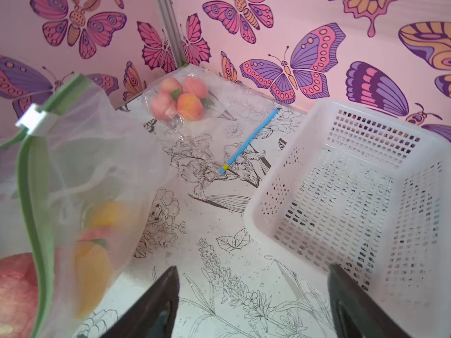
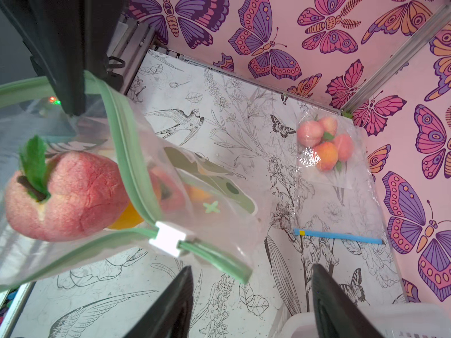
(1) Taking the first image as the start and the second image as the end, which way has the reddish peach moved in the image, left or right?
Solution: Right.
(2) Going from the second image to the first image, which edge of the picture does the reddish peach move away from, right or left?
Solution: Right.
